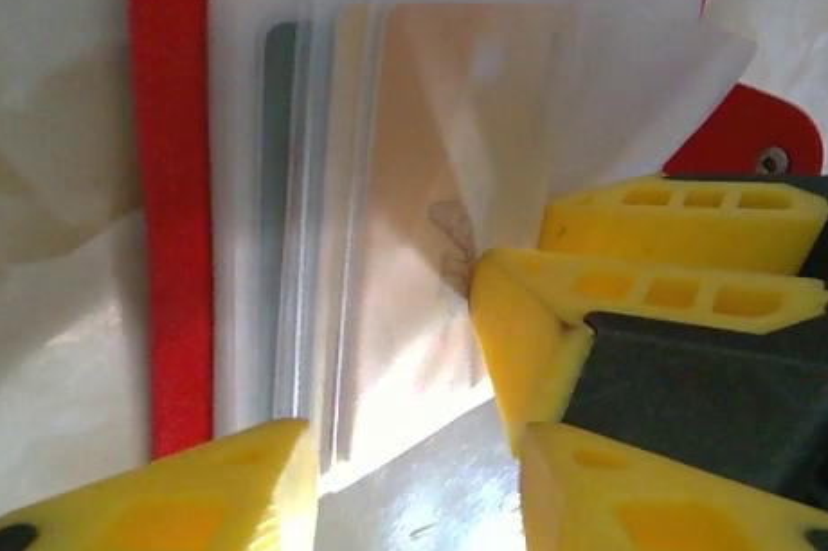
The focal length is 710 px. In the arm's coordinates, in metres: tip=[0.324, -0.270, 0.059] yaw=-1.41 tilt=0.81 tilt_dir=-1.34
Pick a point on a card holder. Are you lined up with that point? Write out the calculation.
Card holder: pixel (173, 209)
Going straight down, the gripper lands at: (265, 347)
Offset right in the image ~ -0.012 m
Offset up in the image ~ 0.027 m
Image right, in the arm's axes = (cos(yaw), sin(yaw)) = (cos(-1.41), sin(-1.41)) = (0.160, -0.987)
Image up, in the arm's axes = (-sin(yaw), cos(yaw)) = (0.987, 0.160)
Move = offset right * image right + offset up * image up = -0.012 * (0.160, -0.987) + 0.027 * (0.987, 0.160) = (0.025, 0.016) m
Goal = tip + move = (0.324, -0.270) + (0.025, 0.016) = (0.349, -0.254) m
Length of the move = sqrt(0.025**2 + 0.016**2) = 0.030 m
Lined up (within 0.02 m)? 0.030 >= 0.02, so no
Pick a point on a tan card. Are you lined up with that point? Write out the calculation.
Tan card: pixel (443, 155)
Going straight down, the gripper lands at: (265, 347)
Offset right in the image ~ 0.037 m
Offset up in the image ~ 0.024 m
Image right, in the arm's axes = (cos(yaw), sin(yaw)) = (cos(-1.41), sin(-1.41)) = (0.160, -0.987)
Image up, in the arm's axes = (-sin(yaw), cos(yaw)) = (0.987, 0.160)
Move = offset right * image right + offset up * image up = 0.037 * (0.160, -0.987) + 0.024 * (0.987, 0.160) = (0.030, -0.033) m
Goal = tip + move = (0.324, -0.270) + (0.030, -0.033) = (0.354, -0.303) m
Length of the move = sqrt(0.030**2 + (-0.033)**2) = 0.045 m
Lined up (within 0.02 m)? 0.045 >= 0.02, so no
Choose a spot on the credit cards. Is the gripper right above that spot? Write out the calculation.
Credit cards: pixel (389, 173)
Going straight down, the gripper lands at: (265, 347)
Offset right in the image ~ 0.024 m
Offset up in the image ~ 0.024 m
Image right, in the arm's axes = (cos(yaw), sin(yaw)) = (cos(-1.41), sin(-1.41)) = (0.160, -0.987)
Image up, in the arm's axes = (-sin(yaw), cos(yaw)) = (0.987, 0.160)
Move = offset right * image right + offset up * image up = 0.024 * (0.160, -0.987) + 0.024 * (0.987, 0.160) = (0.028, -0.020) m
Goal = tip + move = (0.324, -0.270) + (0.028, -0.020) = (0.352, -0.290) m
Length of the move = sqrt(0.028**2 + (-0.020)**2) = 0.034 m
Lined up (within 0.02 m)? 0.034 >= 0.02, so no
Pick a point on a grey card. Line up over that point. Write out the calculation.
Grey card: pixel (281, 173)
Going straight down, the gripper lands at: (265, 347)
Offset right in the image ~ 0.004 m
Offset up in the image ~ 0.030 m
Image right, in the arm's axes = (cos(yaw), sin(yaw)) = (cos(-1.41), sin(-1.41)) = (0.160, -0.987)
Image up, in the arm's axes = (-sin(yaw), cos(yaw)) = (0.987, 0.160)
Move = offset right * image right + offset up * image up = 0.004 * (0.160, -0.987) + 0.030 * (0.987, 0.160) = (0.030, 0.001) m
Goal = tip + move = (0.324, -0.270) + (0.030, 0.001) = (0.354, -0.269) m
Length of the move = sqrt(0.030**2 + 0.001**2) = 0.030 m
Already lined up (within 0.02 m)? 0.030 >= 0.02, so no
